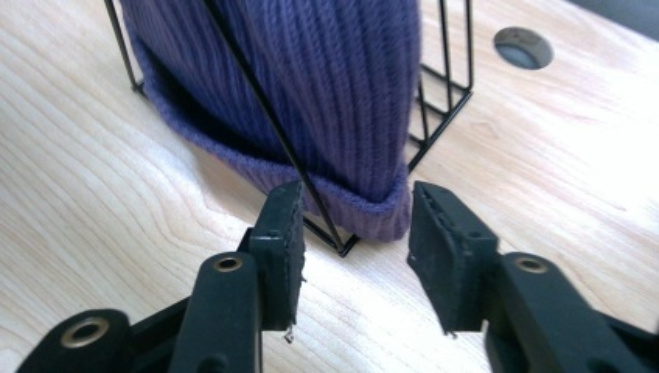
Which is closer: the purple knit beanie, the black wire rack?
Pretty sure it's the purple knit beanie.
